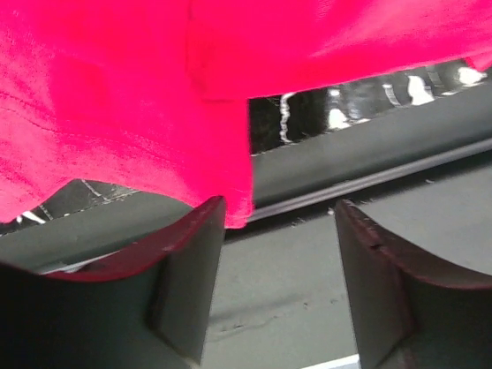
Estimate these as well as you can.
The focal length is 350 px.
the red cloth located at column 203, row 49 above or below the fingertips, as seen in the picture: Above.
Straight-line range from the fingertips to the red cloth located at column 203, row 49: 3 in.
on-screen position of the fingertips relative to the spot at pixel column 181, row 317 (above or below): Above.
